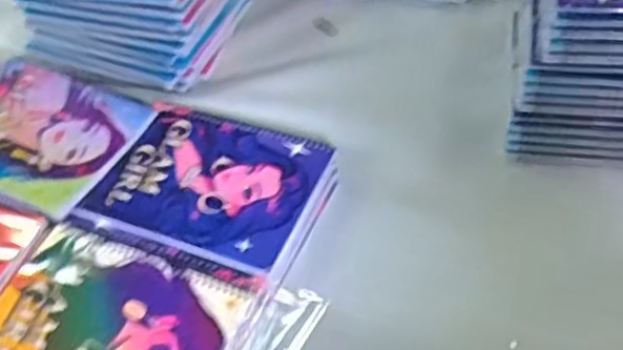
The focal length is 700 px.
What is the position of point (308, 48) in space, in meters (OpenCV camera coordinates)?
(-0.004, -0.140, 0.784)

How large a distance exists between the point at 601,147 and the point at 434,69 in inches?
7.58

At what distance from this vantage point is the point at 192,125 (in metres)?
0.673

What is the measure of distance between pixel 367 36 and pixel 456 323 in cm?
35.6

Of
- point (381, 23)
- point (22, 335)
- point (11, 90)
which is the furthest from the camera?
point (381, 23)

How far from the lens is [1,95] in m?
0.714

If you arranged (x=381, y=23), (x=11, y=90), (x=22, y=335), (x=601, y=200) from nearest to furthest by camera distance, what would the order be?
(x=22, y=335) < (x=601, y=200) < (x=11, y=90) < (x=381, y=23)

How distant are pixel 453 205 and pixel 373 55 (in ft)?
0.710

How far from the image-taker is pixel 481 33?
2.547 ft

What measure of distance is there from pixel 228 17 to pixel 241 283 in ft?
1.106

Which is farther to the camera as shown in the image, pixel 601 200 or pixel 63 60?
pixel 63 60

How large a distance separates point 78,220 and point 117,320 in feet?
0.388

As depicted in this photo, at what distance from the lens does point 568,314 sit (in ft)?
1.860

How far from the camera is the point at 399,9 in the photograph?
2.672 ft

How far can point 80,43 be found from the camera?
2.409ft

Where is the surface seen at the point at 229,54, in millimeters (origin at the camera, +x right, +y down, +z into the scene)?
(-91, -133, 773)

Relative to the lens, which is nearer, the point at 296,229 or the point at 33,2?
the point at 296,229

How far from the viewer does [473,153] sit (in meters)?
0.666

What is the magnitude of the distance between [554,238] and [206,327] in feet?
1.008

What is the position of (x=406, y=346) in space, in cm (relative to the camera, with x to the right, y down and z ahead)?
(7.6, 13.7, 56.2)

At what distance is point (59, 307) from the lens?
0.550m

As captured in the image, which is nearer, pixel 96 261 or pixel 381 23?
pixel 96 261

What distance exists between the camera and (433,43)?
2.544 feet
